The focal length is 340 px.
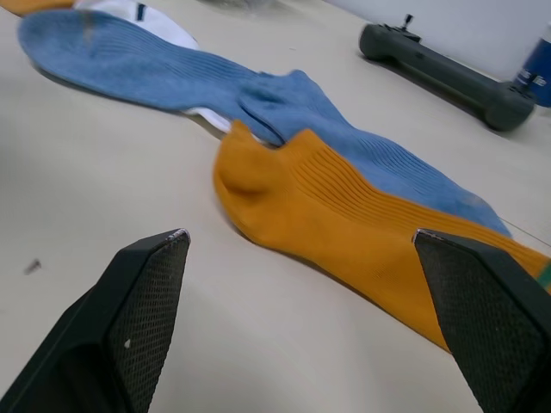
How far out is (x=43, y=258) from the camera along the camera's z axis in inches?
5.24

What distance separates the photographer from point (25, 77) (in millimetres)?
219

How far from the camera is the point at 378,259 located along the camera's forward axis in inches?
6.54

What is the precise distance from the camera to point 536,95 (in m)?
0.424

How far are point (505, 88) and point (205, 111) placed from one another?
1.030 feet

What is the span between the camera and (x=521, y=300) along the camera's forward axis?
0.061m

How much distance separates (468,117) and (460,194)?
19.7cm

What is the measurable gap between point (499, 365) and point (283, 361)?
8.0cm

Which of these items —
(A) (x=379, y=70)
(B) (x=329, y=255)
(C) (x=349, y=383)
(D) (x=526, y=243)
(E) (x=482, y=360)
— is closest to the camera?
(E) (x=482, y=360)

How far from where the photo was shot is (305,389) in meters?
0.122

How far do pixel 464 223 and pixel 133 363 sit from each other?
0.185 metres

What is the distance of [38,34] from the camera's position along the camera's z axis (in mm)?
237

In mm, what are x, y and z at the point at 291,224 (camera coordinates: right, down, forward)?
(8, 10, 175)

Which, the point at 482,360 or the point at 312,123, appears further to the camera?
the point at 312,123

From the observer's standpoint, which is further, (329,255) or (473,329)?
(329,255)

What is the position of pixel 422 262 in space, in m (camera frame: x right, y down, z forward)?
(0.043, 0.017, 0.098)

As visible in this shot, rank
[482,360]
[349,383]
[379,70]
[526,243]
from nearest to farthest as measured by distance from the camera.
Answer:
[482,360], [349,383], [526,243], [379,70]

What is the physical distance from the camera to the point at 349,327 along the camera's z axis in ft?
0.479

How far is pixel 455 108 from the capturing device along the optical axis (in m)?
0.375

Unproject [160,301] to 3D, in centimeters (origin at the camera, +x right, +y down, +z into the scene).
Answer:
(-2.7, 2.3, 7.8)

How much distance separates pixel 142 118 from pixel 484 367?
217mm
